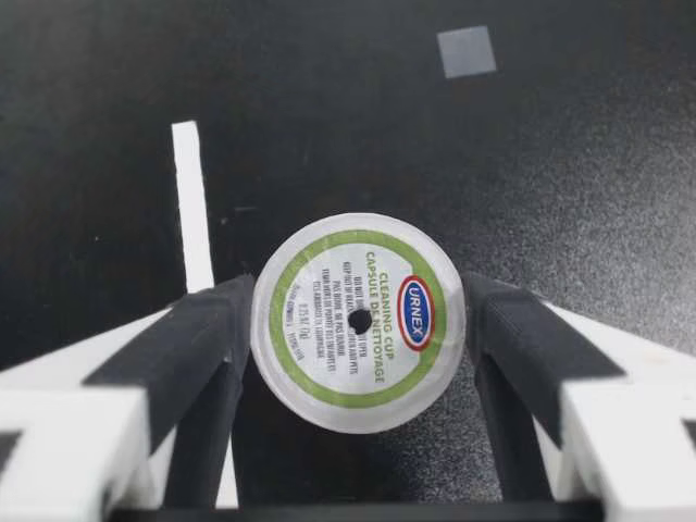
Query: Need depth of the spot at pixel (310, 77) from the camera. Round it.
Result: 24 cm
Query: Checking: how far is the spot at pixel (112, 318) from my camera right now? Round it.
Result: 23 cm
Query: How far does the spot at pixel (580, 306) lie from the point of view of this shot? Round it.
Result: 22 cm
Query: Determine the distance from the spot at pixel (376, 98) to the spot at pixel (112, 318). Round it.
Result: 12 cm
Query: How far does the camera sit from the spot at pixel (66, 272)? Round it.
Result: 23 cm
Query: Estimate the distance from the camera to the spot at pixel (376, 98). Round it.
Result: 24 cm
Query: Distance, the spot at pixel (569, 213) to the spot at pixel (580, 306)? Round it.
Result: 3 cm
Query: I want to know how far the spot at pixel (569, 213) is from the camera. Round it.
Result: 23 cm
